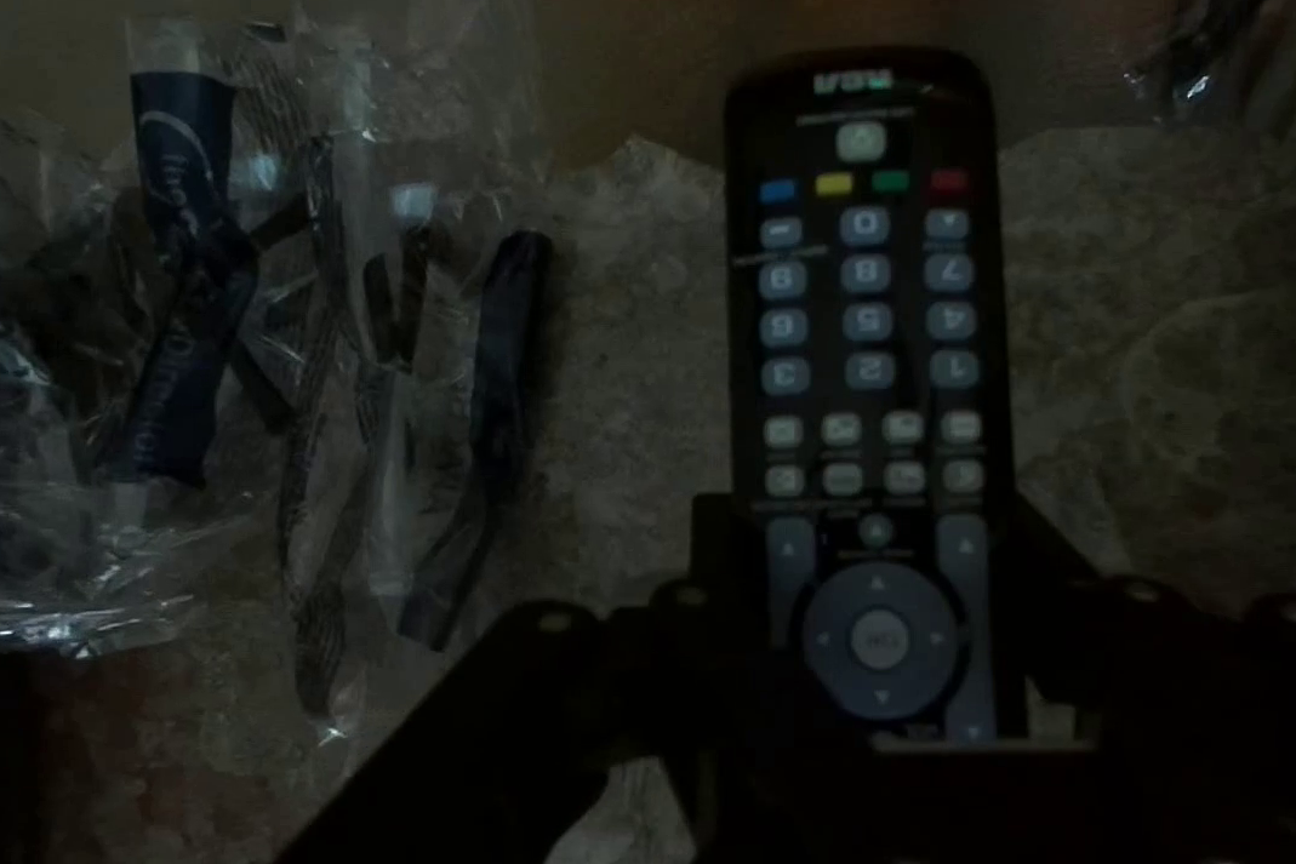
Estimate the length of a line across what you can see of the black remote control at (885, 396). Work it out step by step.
Real span ~ 4.6 cm
Endpoints: (731, 400), (1008, 393)
Apparent span = sqrt((1008 - 731)**2 + (400 - 393)**2) = 277 px
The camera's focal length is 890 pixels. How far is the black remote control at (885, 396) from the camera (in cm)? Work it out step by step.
Distance = focal length * real span / apparent span = 890 * 4.6 / 277 = 14.8 cm
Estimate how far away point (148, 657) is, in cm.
28.8
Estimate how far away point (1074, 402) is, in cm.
22.5
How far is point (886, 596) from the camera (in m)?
0.14
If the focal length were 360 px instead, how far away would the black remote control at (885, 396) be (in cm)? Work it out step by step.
Distance = focal length * real span / apparent span = 360 * 4.6 / 277 = 6.0 cm
